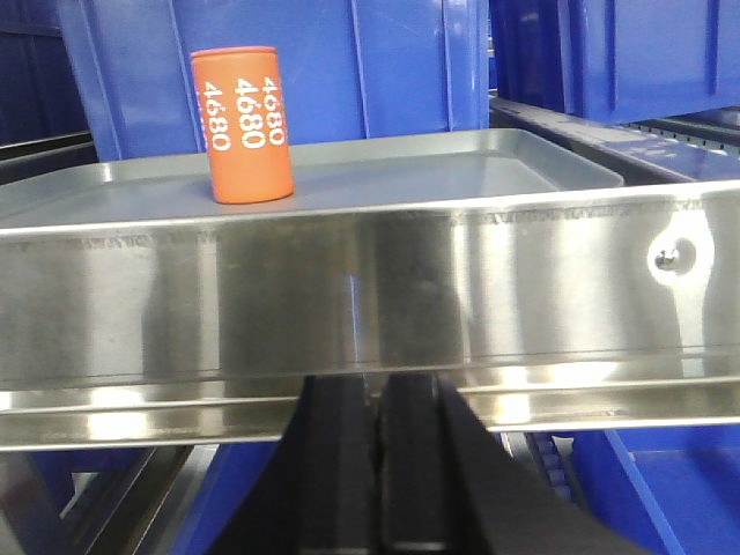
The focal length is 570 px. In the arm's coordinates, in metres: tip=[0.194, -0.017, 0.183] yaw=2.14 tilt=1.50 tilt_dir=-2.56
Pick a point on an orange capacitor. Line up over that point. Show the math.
Orange capacitor: at (241, 123)
Spot straight below the gripper: (370, 400)
Gap right in the image ≈ -0.067 m
Gap up in the image ≈ 0.218 m
Image right, in the arm's axes = (cos(yaw), sin(yaw)) = (cos(2.14), sin(2.14)) = (-0.539, 0.842)
Image up, in the arm's axes = (-sin(yaw), cos(yaw)) = (-0.842, -0.539)
Move = gap right * image right + gap up * image up = -0.067 * (-0.539, 0.842) + 0.218 * (-0.842, -0.539) = (-0.147, -0.174) m
Goal = tip + move = (0.194, -0.017) + (-0.147, -0.174) = (0.047, -0.191) m
Distance to move = sqrt((-0.147)^2 + (-0.174)^2) = 0.228 m
Lined up already (within 0.02 m)? 0.228 >= 0.02, so no
